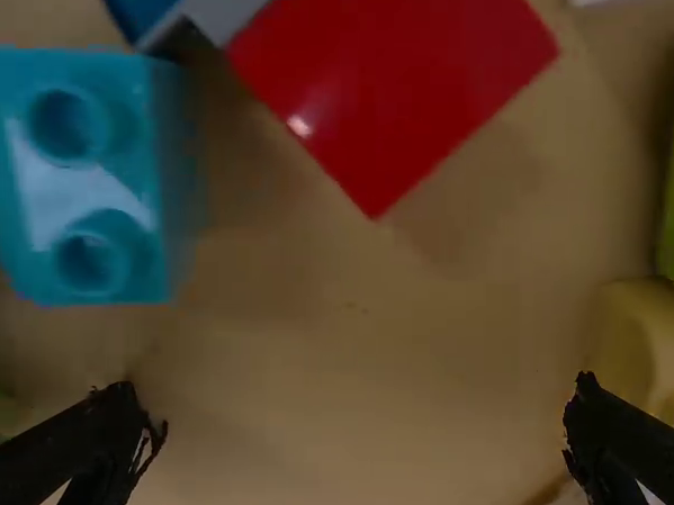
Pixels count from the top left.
Query: ok so the red block at pixel (396,73) and the yellow block at pixel (645,353), which one is further away from the camera in this shot
a) the red block
b) the yellow block
Result: b) the yellow block
Query: Distance of pixel (162,423) from the lens?
a) 28 millimeters
b) 65 millimeters
c) 100 millimeters
d) 43 millimeters
Result: c) 100 millimeters
Query: How far does the camera sit from the teal block at pixel (87,179)?
a) 335 millimeters
b) 102 millimeters
c) 57 millimeters
d) 185 millimeters
Result: c) 57 millimeters
Query: From the red block at pixel (396,73), how far is the yellow block at pixel (645,353)?
a) 143 millimeters
b) 86 millimeters
Result: b) 86 millimeters
Query: What's the depth to pixel (469,497)?
a) 230 millimeters
b) 124 millimeters
Result: b) 124 millimeters
Query: whether pixel (53,296) is farther from the viewer than pixel (311,192)
a) Yes
b) No
Result: b) No
